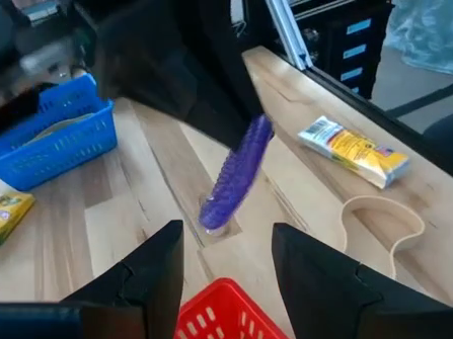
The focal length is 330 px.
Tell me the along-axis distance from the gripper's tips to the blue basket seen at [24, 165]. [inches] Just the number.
9.5
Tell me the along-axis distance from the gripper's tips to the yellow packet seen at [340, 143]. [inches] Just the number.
8.0
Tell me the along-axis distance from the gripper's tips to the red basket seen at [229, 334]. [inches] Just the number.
2.8
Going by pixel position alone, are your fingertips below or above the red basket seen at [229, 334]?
above
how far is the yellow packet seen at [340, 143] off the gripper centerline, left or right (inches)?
4.7 to the right
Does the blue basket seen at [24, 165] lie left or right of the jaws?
left
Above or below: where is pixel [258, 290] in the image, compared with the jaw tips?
below
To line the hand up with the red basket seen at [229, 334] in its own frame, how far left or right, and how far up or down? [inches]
0.4 to the right, 4.4 down
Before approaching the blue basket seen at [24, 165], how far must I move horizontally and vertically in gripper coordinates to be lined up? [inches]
7.9 to the left, 1.8 down
